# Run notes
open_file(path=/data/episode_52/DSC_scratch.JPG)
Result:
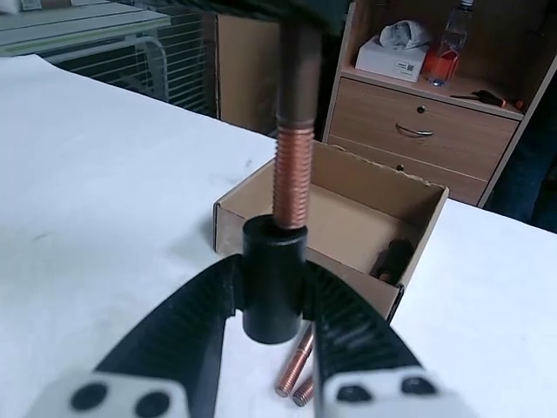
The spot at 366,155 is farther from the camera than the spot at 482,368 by 38.3 inches.
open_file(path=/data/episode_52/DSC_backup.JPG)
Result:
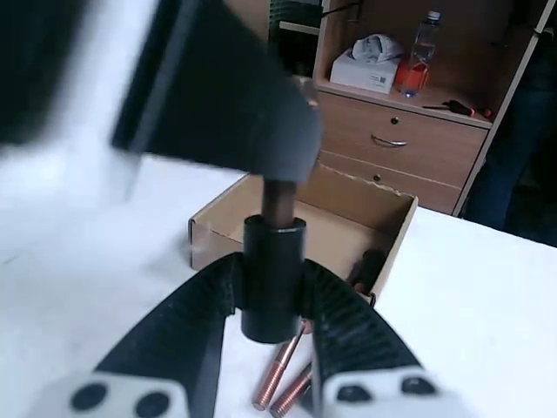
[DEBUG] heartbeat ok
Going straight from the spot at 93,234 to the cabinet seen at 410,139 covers 38.6 inches.
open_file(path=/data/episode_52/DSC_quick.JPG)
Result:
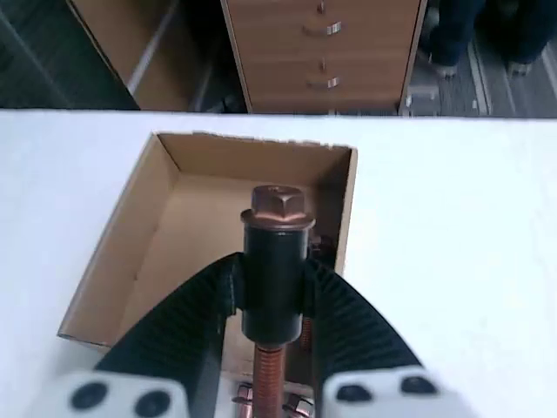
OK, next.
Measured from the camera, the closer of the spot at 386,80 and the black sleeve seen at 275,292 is the black sleeve seen at 275,292.
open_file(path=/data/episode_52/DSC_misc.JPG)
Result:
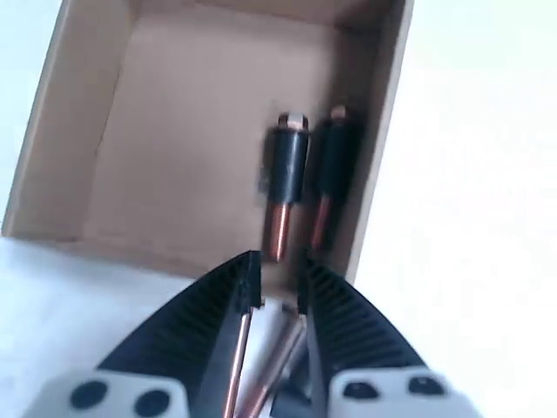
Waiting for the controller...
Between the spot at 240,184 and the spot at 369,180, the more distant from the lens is the spot at 240,184.
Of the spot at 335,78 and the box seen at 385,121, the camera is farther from the spot at 335,78.
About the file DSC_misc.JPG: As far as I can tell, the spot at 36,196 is 7.1 inches from the camera.
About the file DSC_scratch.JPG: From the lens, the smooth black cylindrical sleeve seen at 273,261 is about 4.7 inches away.
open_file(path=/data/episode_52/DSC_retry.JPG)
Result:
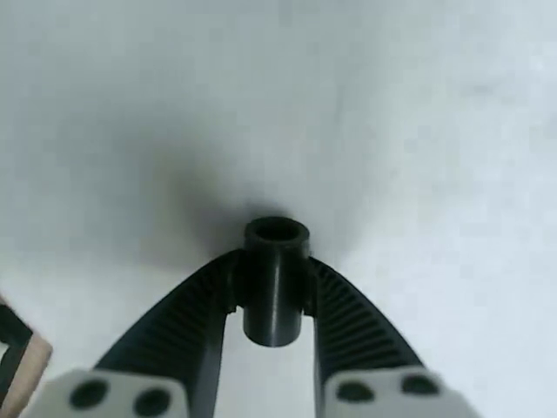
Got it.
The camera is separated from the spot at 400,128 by 5.2 inches.
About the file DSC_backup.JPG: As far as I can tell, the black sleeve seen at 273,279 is 4.9 inches from the camera.
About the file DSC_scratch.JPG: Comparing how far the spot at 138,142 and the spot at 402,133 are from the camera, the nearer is the spot at 138,142.
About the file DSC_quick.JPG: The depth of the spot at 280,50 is 45.0 inches.
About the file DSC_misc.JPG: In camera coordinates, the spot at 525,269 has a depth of 8.2 inches.
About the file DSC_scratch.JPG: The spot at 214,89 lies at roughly 46.1 inches from the camera.
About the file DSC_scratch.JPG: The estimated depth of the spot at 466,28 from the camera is 41.1 inches.
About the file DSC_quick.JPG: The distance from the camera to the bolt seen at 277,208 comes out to 4.7 inches.
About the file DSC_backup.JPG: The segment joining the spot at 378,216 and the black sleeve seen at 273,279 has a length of 11.3 inches.
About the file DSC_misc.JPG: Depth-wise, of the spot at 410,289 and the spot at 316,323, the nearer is the spot at 316,323.
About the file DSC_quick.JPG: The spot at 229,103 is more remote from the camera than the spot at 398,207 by 45.1 inches.
